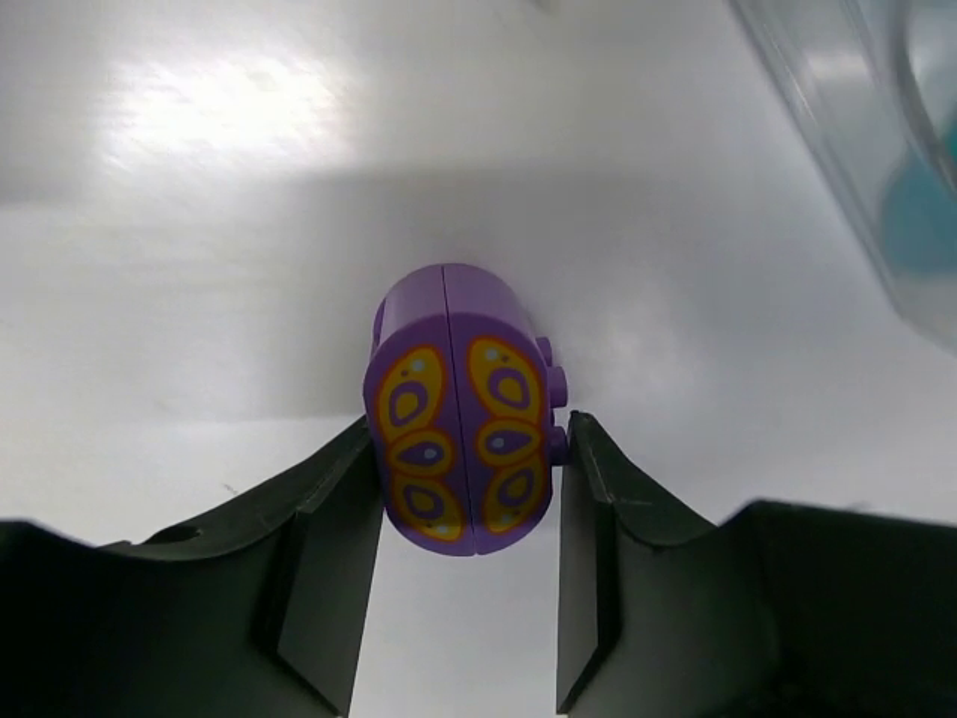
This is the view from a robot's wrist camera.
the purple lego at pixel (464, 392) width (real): 3.8 cm
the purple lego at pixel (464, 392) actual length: 6.5 cm
